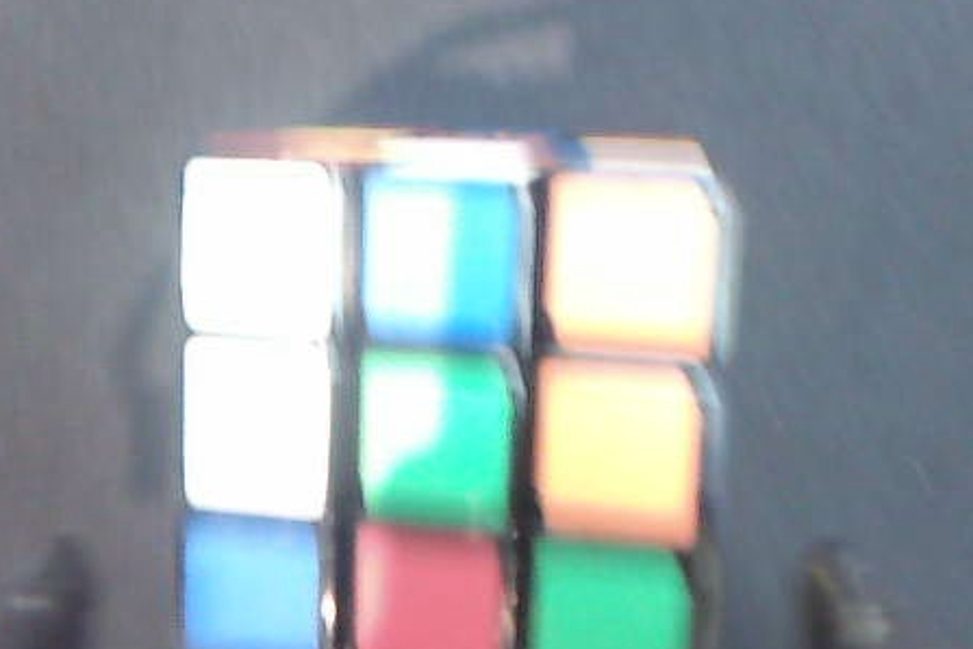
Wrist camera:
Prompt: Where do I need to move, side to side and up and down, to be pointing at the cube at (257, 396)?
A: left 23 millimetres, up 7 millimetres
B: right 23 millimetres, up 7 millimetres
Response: A

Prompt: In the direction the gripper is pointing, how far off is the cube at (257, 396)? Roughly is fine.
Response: 17 millimetres

